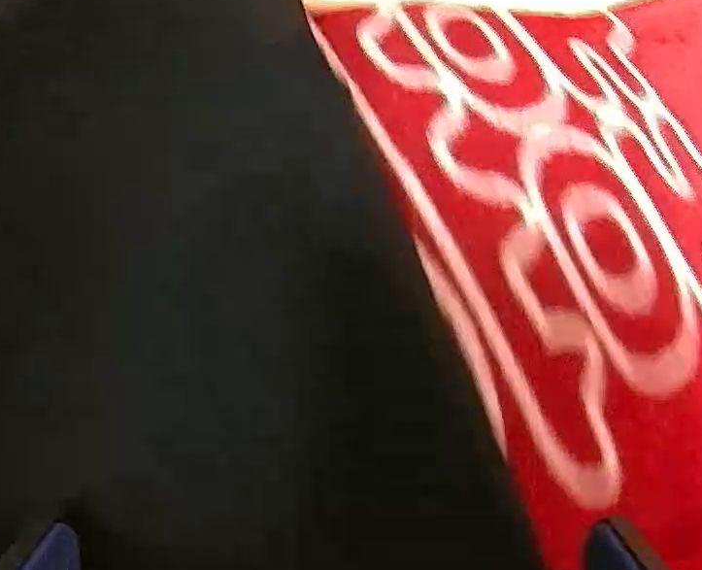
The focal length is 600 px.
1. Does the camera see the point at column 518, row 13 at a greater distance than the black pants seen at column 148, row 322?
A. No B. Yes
B
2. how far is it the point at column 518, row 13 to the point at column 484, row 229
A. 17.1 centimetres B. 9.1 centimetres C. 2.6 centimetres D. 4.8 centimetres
B
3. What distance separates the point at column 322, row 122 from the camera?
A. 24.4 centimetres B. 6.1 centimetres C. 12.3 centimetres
C
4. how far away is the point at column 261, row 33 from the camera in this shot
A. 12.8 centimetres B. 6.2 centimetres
A
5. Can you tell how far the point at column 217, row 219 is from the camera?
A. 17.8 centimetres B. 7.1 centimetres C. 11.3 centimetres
C
